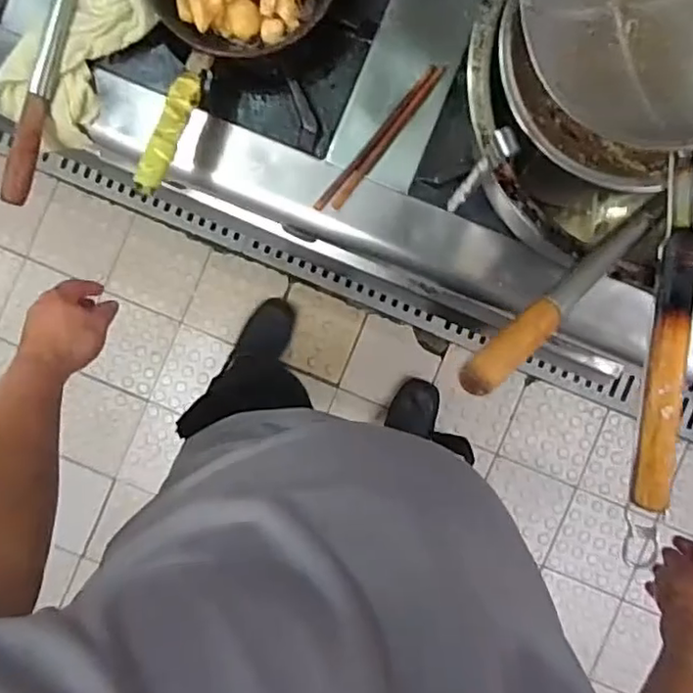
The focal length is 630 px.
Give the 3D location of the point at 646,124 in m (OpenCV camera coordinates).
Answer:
(0.257, -0.190, 0.541)

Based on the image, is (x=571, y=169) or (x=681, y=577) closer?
(x=571, y=169)

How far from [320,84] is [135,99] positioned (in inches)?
8.53

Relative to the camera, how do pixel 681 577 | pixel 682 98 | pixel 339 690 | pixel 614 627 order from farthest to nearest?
1. pixel 614 627
2. pixel 681 577
3. pixel 682 98
4. pixel 339 690

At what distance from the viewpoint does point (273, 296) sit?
1523mm

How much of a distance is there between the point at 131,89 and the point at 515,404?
1.125m

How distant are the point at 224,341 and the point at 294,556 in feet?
4.123

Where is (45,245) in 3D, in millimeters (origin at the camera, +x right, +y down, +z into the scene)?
(-730, -246, 1533)

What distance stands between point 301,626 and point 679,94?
52.8cm

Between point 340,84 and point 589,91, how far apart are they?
0.281 m

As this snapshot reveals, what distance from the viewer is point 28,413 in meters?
0.519

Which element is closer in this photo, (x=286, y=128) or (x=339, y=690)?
(x=339, y=690)

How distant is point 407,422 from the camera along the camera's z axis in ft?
4.874

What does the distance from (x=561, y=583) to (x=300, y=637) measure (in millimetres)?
1461

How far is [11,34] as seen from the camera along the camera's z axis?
73.6 centimetres

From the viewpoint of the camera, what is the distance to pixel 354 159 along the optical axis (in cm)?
71.7

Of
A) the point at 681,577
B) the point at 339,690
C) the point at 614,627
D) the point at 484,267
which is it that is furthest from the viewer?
the point at 614,627

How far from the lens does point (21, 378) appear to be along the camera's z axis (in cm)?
54.9

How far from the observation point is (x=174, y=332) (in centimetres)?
155.1

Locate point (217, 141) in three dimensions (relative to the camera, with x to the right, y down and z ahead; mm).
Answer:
(-153, -244, 753)

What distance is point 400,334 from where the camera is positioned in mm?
1508

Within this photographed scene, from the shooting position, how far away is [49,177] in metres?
1.534

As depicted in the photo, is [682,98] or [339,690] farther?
[682,98]
